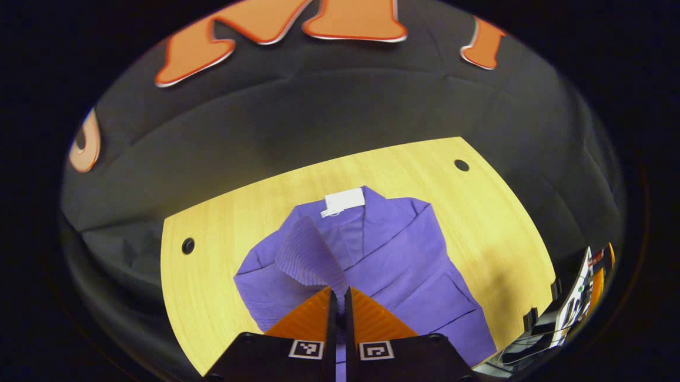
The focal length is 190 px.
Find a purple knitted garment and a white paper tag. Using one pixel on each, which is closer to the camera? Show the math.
Purple knitted garment: at (377, 264), depth ≈ 35.2 cm
White paper tag: at (343, 201), depth ≈ 43.3 cm
Depths: 35.2 < 43.3
Closer: purple knitted garment
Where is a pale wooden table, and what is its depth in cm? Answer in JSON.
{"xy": [494, 211], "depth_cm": 39.6}
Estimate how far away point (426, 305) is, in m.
0.294
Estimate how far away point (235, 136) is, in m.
0.328
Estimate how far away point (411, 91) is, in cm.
30.5
